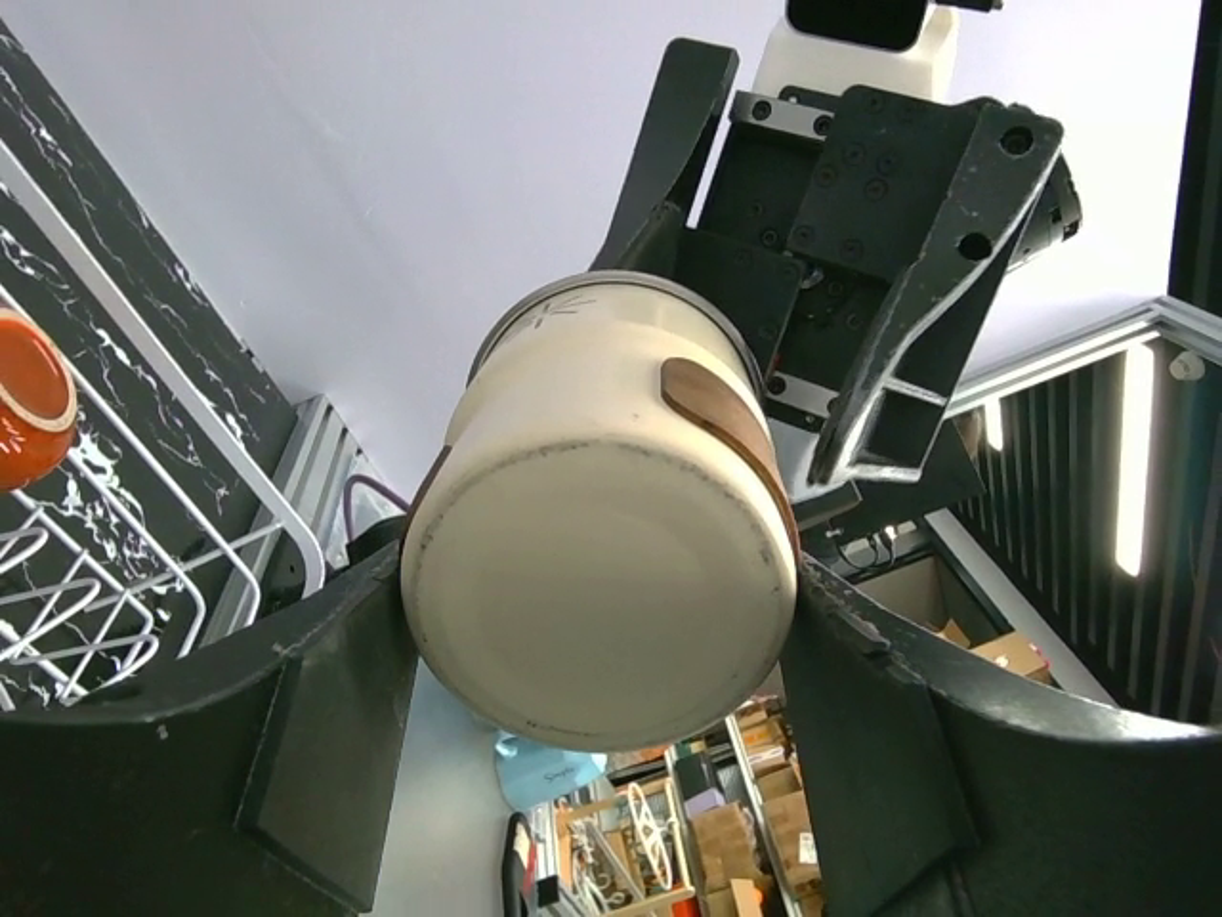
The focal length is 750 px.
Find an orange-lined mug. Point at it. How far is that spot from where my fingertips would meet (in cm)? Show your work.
Where the fingertips would meet: pixel (604, 562), depth ~ 14.9 cm
Orange-lined mug: pixel (35, 377), depth ~ 28.9 cm
Forward = object depth - fingertip depth = 28.9 - 14.9 = 14.0 cm
Right of the fingertips ~ -22.5 cm
Down from the fingertips ~ -5.4 cm
Distance = sqrt(forward**2 + right**2 + down**2) = sqrt(14.0**2 + (-22.5)**2 + (-5.4)**2) = 27.0 cm
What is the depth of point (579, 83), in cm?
65.6
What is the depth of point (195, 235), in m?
0.674
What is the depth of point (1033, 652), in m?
3.791
